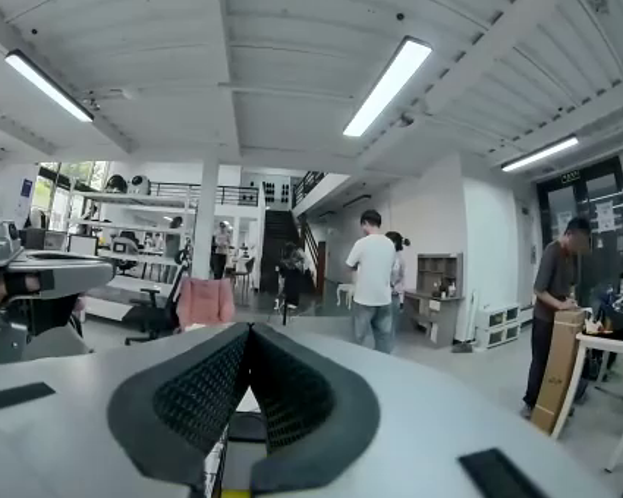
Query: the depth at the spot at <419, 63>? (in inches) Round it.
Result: Maybe 46 in.
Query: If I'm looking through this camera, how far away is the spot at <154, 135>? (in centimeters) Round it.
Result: About 260 cm from the camera.
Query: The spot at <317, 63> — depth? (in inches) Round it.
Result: The camera is 63 in from the spot at <317, 63>.
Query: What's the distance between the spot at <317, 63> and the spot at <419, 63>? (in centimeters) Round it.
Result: I'd say 91 cm.
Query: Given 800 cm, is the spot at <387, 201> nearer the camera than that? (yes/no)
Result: Yes
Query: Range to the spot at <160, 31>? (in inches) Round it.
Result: Looks like 38 in.
